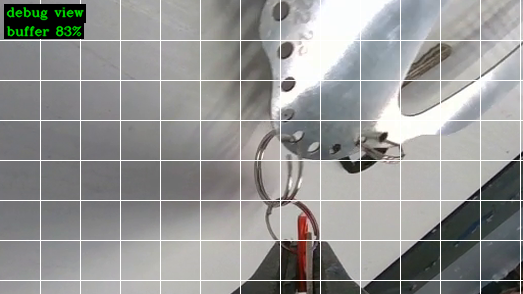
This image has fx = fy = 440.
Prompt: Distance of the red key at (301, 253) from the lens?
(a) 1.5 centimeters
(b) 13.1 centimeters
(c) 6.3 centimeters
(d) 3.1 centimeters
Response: b

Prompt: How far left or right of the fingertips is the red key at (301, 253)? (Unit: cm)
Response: Left 0.1 centimeters.

